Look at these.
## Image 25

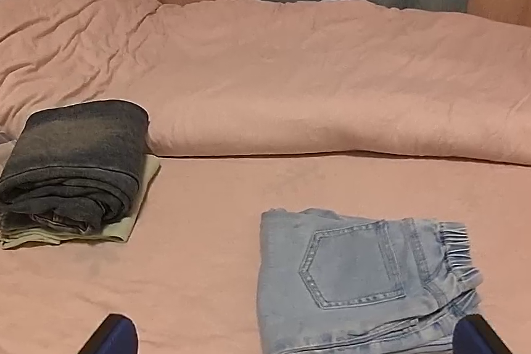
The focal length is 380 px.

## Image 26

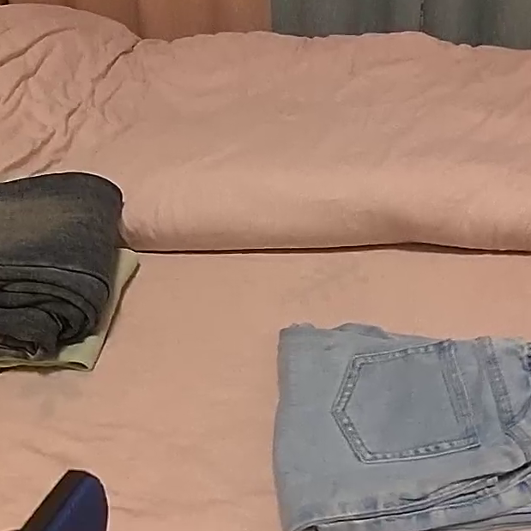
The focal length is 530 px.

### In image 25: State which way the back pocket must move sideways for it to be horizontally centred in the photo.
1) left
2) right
1)

